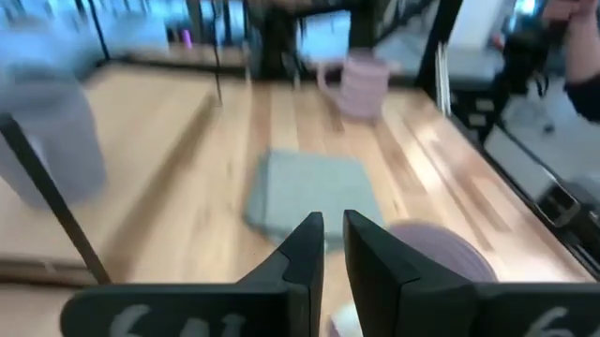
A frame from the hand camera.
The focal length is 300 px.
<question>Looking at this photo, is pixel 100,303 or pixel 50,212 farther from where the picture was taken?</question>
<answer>pixel 50,212</answer>
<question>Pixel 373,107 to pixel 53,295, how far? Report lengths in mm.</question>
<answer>507 millimeters</answer>
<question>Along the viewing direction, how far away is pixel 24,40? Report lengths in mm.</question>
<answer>2650 millimeters</answer>
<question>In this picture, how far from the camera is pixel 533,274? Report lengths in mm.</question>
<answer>335 millimeters</answer>
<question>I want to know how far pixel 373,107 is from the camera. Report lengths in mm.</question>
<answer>555 millimeters</answer>
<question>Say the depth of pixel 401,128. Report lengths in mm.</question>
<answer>575 millimeters</answer>
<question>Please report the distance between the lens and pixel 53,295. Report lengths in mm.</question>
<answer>263 millimeters</answer>
